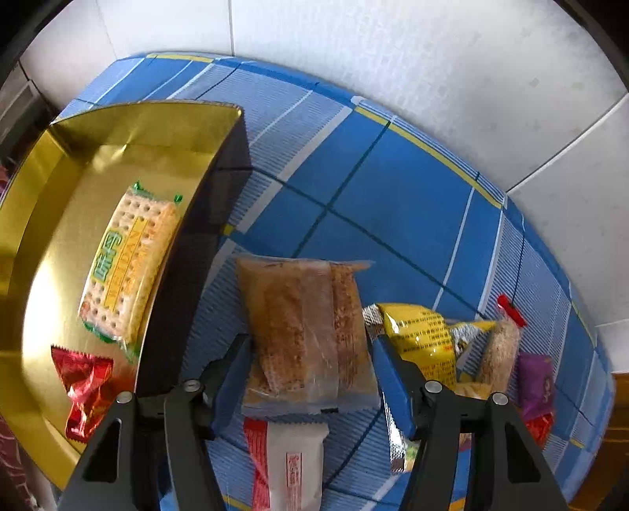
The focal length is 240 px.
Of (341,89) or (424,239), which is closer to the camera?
(424,239)

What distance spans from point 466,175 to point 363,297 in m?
0.171

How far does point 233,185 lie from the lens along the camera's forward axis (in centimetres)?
14.0

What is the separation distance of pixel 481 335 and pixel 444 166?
0.513 ft

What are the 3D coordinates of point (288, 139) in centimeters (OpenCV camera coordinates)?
(-2.0, -11.1, 17.6)

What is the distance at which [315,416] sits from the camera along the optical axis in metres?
0.130

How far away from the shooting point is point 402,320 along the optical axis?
129 millimetres

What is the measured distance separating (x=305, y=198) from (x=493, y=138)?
0.630 ft

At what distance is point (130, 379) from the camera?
11.4 cm

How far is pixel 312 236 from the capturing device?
0.157 metres

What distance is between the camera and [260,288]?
0.120 meters

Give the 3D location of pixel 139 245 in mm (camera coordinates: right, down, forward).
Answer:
(-108, -18, 121)

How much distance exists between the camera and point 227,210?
0.145m

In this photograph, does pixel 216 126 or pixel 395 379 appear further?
pixel 216 126

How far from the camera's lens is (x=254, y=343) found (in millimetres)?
114

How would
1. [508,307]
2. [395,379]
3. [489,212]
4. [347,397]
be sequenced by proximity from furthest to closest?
[489,212] → [508,307] → [347,397] → [395,379]

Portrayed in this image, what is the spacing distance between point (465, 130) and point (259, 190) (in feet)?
0.657
